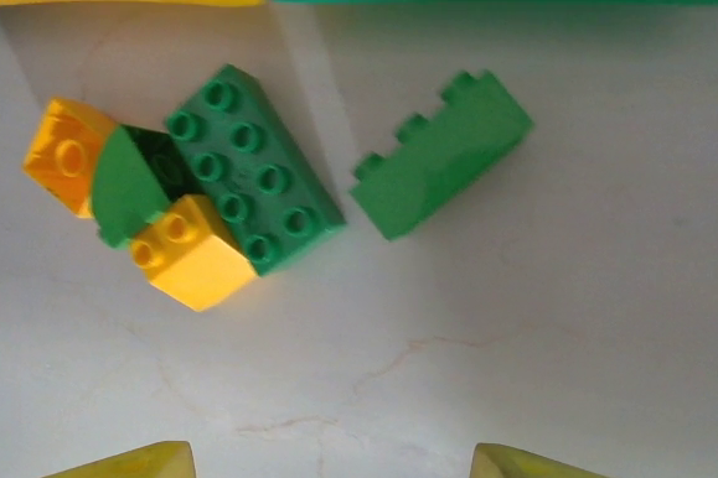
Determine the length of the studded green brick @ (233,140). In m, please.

~0.061 m

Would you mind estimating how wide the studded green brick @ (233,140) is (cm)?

~3.4 cm

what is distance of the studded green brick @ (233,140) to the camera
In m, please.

~0.154 m

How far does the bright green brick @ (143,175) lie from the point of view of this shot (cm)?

~15.8 cm

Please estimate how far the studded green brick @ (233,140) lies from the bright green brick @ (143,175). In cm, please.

~3.2 cm

